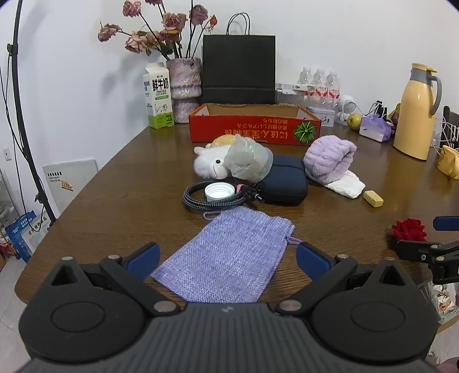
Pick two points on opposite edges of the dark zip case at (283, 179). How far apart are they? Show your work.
Physical size ≈ 6.4 cm
Opposite edges: (263, 177), (308, 183)
Size in pixels = √((308 - 263)² + (183 - 177)²) = 45 px
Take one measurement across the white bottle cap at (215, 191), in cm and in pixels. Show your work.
Physical size ≈ 4.2 cm
Opposite edges: (205, 194), (234, 187)
Size in pixels = √((234 - 205)² + (194 - 187)²) = 30 px
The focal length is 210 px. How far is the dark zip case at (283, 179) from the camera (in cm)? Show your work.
Depth = focal length × physical size / size in pixels = 210 × 6.4 / 45 = 29.9 cm
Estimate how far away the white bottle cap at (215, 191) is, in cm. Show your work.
Depth = focal length × physical size / size in pixels = 210 × 4.2 / 30 = 29.4 cm
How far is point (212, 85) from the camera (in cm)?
67.5
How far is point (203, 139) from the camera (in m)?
0.518
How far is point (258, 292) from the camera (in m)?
0.169
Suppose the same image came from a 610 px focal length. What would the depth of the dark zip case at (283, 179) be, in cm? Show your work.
Depth = focal length × physical size / size in pixels = 610 × 6.4 / 45 = 86.8 cm
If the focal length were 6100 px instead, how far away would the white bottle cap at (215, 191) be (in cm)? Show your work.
Depth = focal length × physical size / size in pixels = 6100 × 4.2 / 30 = 854.0 cm
